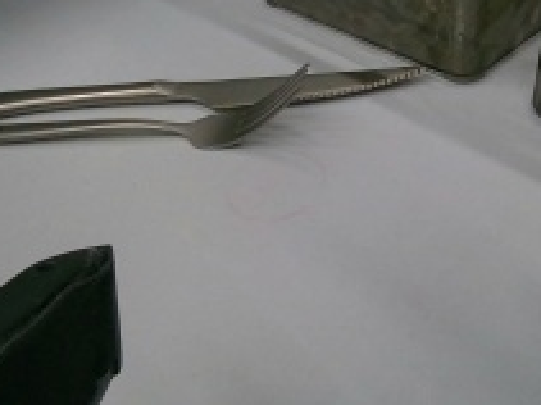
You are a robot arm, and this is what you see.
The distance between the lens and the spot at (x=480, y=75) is 236 mm.
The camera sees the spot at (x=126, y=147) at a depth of 255 mm.
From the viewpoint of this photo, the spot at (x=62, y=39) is 344 mm away.
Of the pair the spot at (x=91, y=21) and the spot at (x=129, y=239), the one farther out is the spot at (x=91, y=21).
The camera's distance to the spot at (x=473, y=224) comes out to 182 mm.
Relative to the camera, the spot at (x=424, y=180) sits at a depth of 201 mm.
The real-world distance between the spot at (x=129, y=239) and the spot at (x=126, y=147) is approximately 57 mm.
